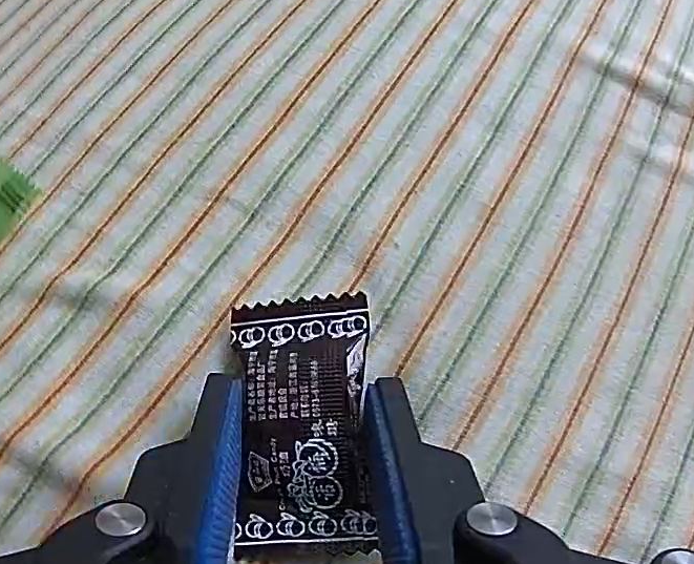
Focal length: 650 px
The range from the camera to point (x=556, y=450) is 4.9 inches.
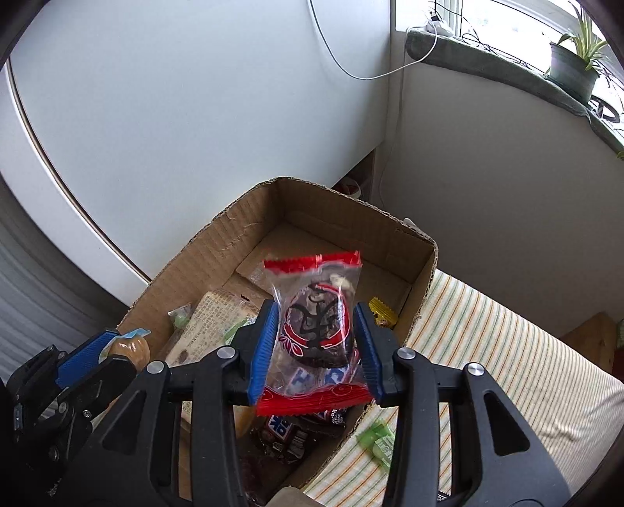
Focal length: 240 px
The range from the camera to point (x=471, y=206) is 21.1 inches.
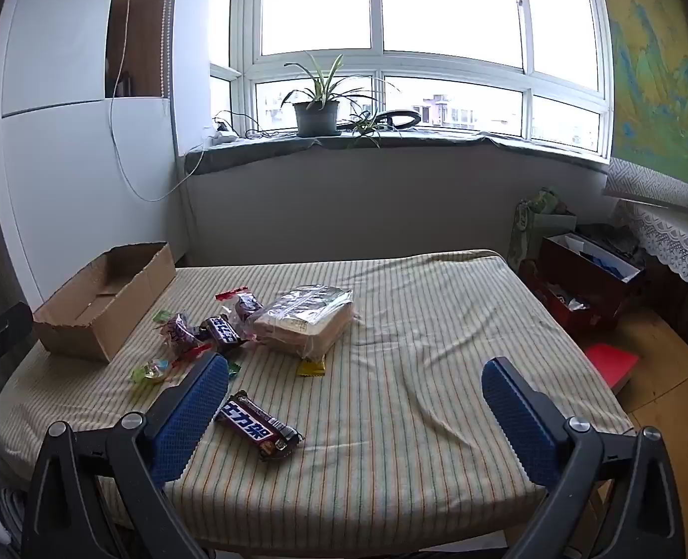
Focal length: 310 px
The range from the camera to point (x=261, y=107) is 55.7 inches.
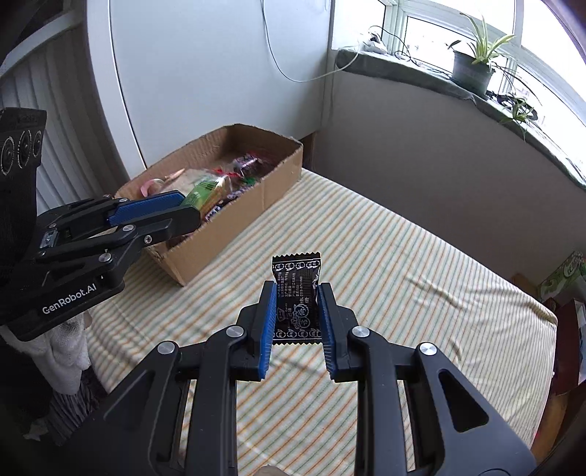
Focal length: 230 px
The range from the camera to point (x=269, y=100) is 20.4 inches.
